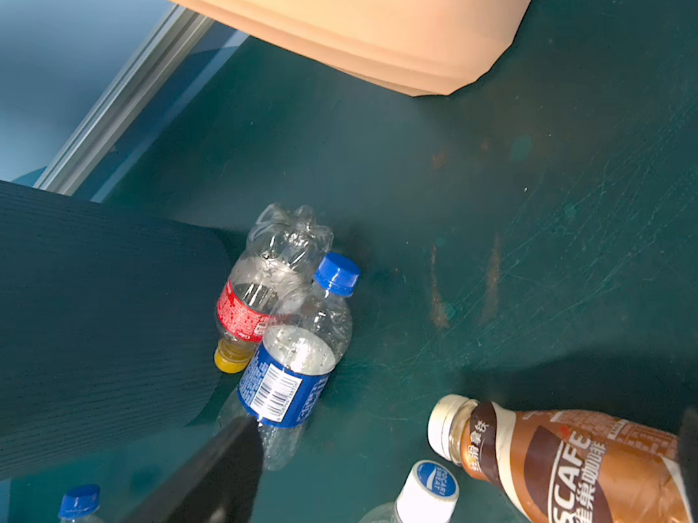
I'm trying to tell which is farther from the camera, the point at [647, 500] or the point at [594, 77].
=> I'd go with the point at [594, 77].
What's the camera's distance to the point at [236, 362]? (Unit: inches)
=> 17 inches.
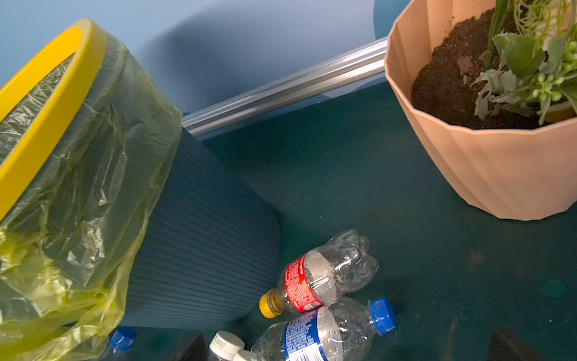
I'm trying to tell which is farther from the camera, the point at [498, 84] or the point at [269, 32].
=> I'd go with the point at [269, 32].
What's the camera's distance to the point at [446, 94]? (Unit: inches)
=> 10 inches.
